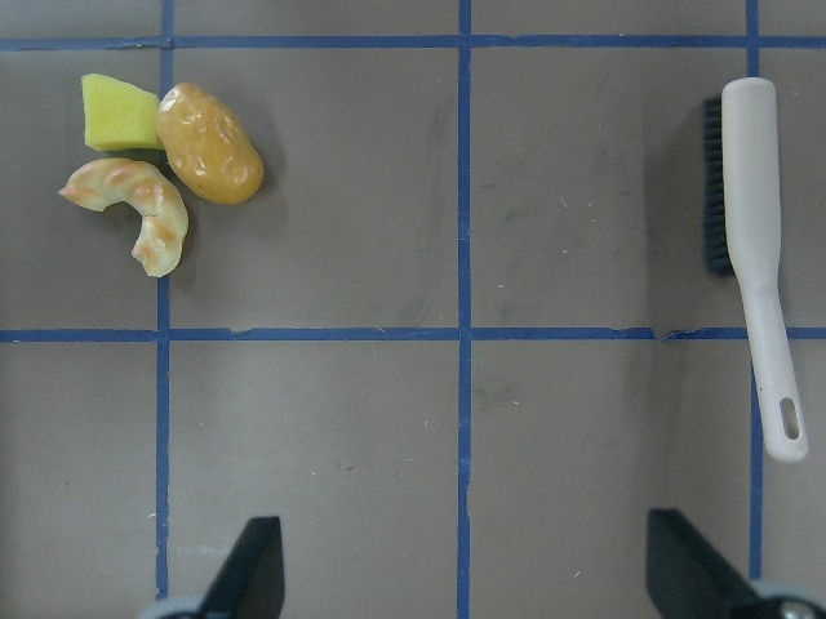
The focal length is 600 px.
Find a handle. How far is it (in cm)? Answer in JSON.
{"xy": [781, 412], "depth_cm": 39.9}
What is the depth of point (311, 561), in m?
0.483
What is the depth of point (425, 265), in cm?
48.2
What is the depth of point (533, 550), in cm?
48.2
